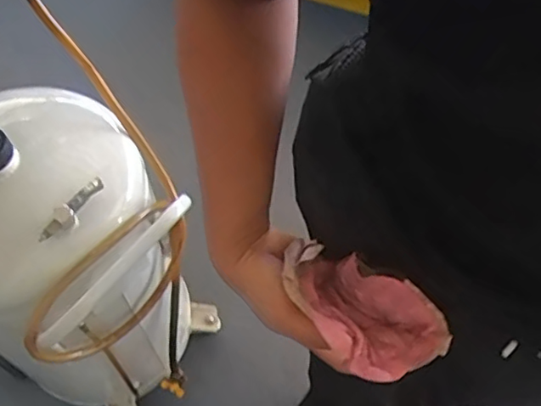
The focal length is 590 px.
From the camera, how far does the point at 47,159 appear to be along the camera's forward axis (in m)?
0.912

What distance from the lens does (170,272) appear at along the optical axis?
0.983m

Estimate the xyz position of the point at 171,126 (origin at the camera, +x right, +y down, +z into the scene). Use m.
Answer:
(-0.287, -0.221, 1.709)

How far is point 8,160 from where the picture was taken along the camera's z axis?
0.799 m

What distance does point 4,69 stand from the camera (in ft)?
3.041

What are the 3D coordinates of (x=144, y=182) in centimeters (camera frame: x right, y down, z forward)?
(-19.6, -3.2, 91.4)

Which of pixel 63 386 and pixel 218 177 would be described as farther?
pixel 63 386

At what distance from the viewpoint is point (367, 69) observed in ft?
1.477

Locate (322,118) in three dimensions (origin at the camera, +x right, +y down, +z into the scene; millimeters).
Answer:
(46, -75, 529)

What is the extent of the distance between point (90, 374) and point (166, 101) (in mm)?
837

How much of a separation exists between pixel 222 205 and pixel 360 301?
5.51 inches

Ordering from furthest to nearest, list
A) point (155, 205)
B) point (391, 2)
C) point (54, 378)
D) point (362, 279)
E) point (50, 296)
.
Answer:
point (54, 378) → point (155, 205) → point (50, 296) → point (362, 279) → point (391, 2)

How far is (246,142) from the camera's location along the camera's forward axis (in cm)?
48.5

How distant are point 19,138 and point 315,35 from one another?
2.049 feet

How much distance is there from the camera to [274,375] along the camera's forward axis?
138.6 cm

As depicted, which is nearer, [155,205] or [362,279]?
[362,279]

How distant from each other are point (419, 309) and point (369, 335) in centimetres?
4.8

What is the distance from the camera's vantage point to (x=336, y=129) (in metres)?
0.505

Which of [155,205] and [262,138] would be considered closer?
[262,138]

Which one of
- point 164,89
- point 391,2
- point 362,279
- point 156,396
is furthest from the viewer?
point 164,89

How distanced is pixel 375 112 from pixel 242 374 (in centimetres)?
103.5

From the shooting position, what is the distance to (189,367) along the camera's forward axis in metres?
1.343

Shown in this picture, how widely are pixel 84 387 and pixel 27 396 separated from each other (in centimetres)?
21.5
